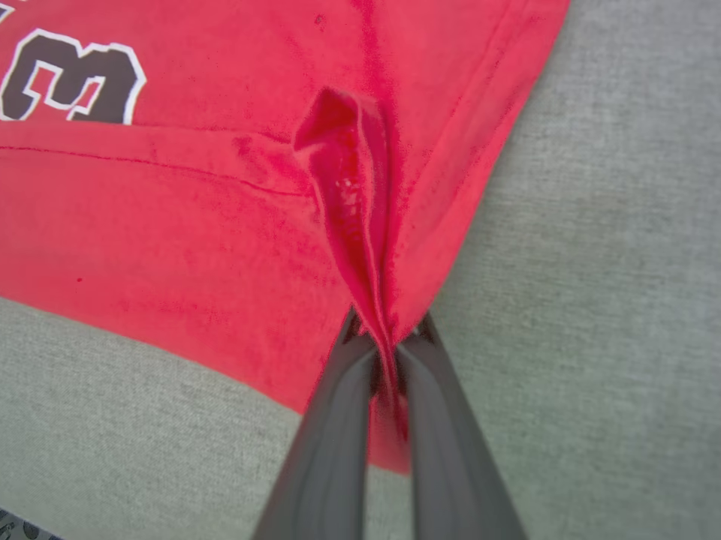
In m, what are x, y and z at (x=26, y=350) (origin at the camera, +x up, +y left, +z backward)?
(-0.034, 0.141, -0.159)

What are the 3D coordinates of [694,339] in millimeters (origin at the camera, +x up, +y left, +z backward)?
(-20, -97, -98)

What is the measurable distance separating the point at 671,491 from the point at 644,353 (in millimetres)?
42

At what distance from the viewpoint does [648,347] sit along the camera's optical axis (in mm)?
101

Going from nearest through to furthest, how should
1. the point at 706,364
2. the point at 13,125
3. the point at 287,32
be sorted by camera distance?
1. the point at 706,364
2. the point at 287,32
3. the point at 13,125

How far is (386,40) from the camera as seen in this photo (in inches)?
4.75

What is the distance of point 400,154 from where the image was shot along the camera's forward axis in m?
0.118

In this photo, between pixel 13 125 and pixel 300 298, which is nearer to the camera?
pixel 300 298

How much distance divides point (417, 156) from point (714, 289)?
3.77 inches

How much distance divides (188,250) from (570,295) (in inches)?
5.10

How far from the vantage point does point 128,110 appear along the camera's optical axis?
0.478 ft

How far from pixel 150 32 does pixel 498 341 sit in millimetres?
173

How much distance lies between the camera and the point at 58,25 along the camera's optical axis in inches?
6.19

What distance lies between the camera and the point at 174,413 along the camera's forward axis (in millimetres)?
141

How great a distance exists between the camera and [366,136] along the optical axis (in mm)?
112

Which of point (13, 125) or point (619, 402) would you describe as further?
point (13, 125)

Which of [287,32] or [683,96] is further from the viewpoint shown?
[287,32]

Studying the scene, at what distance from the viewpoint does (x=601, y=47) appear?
10.7 centimetres

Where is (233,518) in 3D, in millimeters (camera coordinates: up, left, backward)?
(-92, 47, -137)

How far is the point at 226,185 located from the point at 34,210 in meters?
0.088

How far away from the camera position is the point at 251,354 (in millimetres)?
135

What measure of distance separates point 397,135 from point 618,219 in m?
0.072

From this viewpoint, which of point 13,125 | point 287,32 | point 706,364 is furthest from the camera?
point 13,125
